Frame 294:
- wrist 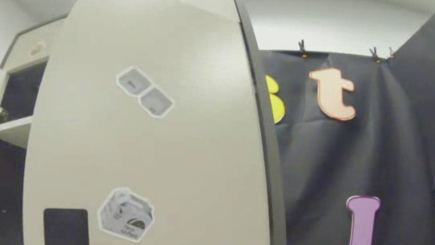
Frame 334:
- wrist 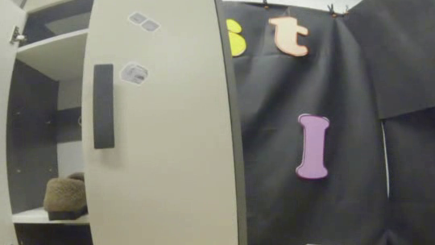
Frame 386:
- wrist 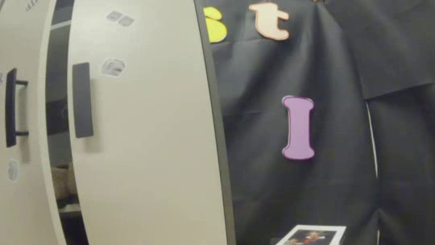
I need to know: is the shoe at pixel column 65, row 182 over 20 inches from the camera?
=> No.
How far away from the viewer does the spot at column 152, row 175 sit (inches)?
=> Approx. 16 inches.
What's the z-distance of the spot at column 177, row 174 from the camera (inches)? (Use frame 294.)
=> Approx. 11 inches.
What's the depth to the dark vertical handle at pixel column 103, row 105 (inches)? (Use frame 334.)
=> Approx. 14 inches.
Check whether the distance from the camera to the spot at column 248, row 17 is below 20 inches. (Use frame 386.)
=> No.
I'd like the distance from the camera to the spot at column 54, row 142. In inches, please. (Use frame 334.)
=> Approx. 27 inches.
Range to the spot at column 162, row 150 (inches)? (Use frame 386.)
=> Approx. 17 inches.
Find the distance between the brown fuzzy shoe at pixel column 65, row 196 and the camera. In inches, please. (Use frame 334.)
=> Approx. 15 inches.
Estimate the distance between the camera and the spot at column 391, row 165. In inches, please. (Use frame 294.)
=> Approx. 31 inches.
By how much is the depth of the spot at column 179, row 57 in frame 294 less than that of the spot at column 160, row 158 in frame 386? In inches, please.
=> 3 inches.
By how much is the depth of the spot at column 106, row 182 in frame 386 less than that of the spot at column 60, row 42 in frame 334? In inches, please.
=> 5 inches.
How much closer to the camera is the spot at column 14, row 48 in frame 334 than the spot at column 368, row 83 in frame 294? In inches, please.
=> 20 inches.
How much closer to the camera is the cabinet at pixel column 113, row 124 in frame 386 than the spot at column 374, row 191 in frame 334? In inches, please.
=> 22 inches.
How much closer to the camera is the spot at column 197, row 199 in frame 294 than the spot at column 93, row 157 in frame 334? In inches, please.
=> 4 inches.
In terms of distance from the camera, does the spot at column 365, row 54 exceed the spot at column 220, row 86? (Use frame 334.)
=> Yes.
